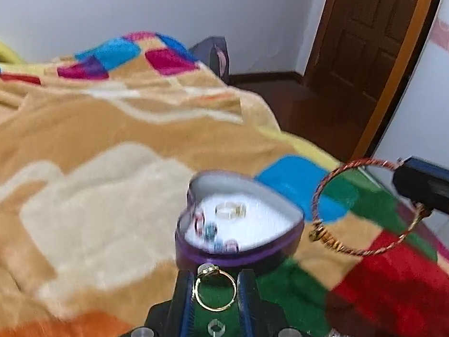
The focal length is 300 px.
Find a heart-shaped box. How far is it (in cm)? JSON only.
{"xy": [241, 254], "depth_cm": 19.2}
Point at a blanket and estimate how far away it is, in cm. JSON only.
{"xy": [63, 203], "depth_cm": 24.4}
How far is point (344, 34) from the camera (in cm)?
159.7
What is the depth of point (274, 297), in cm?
20.3
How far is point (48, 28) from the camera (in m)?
0.966
